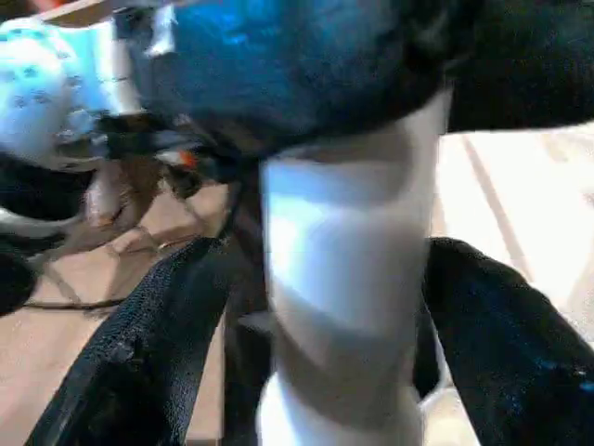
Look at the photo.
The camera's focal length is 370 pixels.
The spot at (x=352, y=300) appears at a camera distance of 8 cm.
